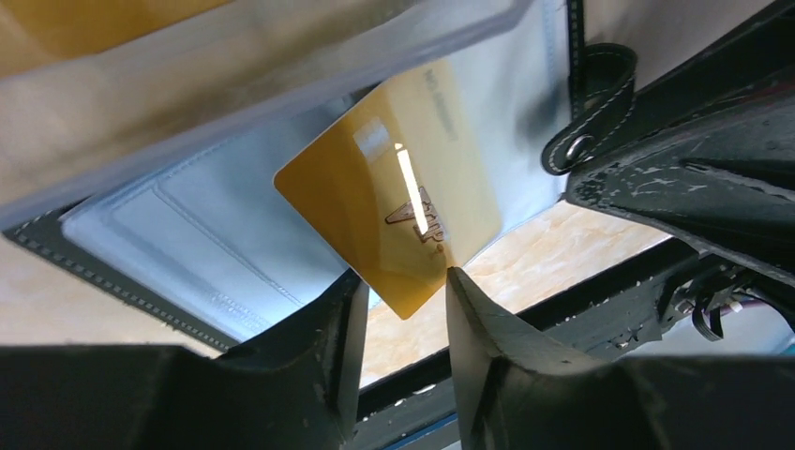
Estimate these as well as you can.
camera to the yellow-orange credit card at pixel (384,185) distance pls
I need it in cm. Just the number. 11.6
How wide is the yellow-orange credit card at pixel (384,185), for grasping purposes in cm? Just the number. 5.6
